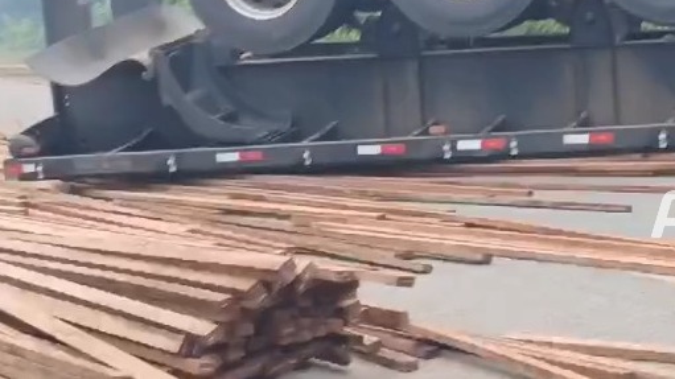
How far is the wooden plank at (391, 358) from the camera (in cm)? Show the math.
Opposite edges: (355, 350), (417, 368)
Physical span ≈ 28.7 cm
Span in the image = √((417 - 355)² + (368 - 350)²) = 65 px
Focal length ≈ 1680 px
Distance = focal length × physical span / span in the image = 1680 × 28.7 / 65 = 741.8 cm
